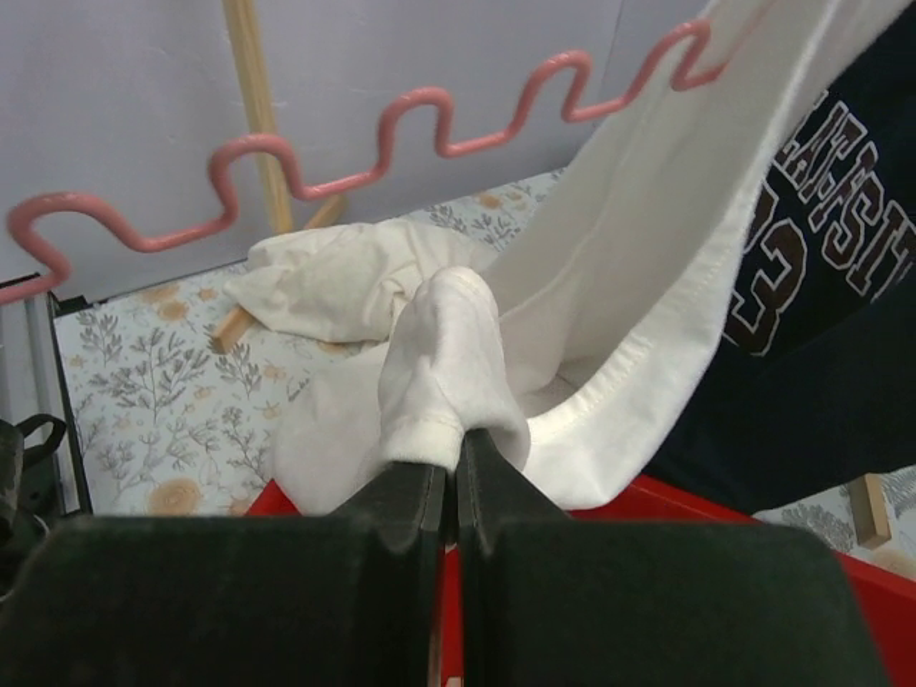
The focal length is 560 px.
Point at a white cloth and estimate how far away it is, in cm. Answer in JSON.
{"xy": [338, 285], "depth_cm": 55.7}
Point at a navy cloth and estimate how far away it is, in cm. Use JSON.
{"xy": [799, 408], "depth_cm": 32.2}
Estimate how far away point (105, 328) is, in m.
0.557
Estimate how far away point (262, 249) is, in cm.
56.4
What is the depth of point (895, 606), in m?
0.353
